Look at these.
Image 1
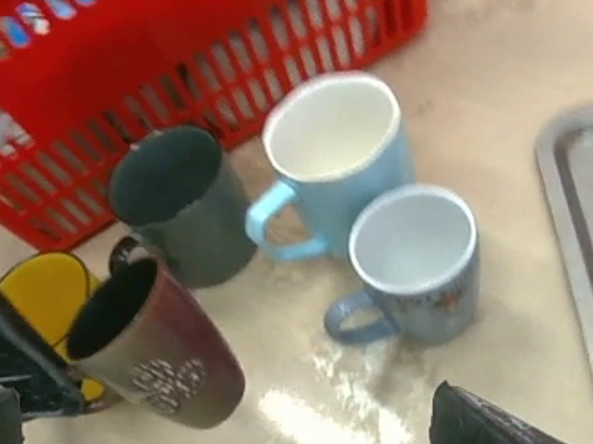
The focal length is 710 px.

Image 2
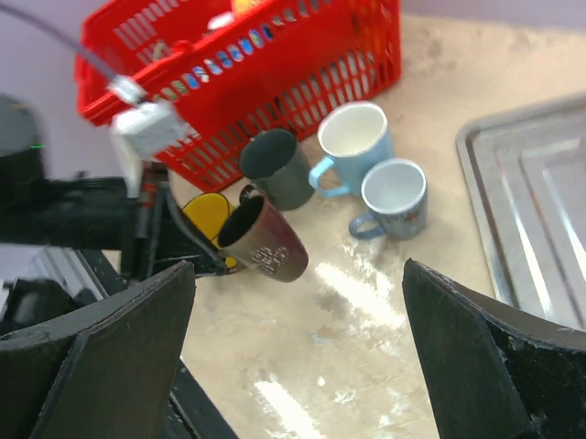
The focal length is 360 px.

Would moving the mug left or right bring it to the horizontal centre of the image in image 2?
left
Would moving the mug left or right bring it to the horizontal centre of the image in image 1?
left
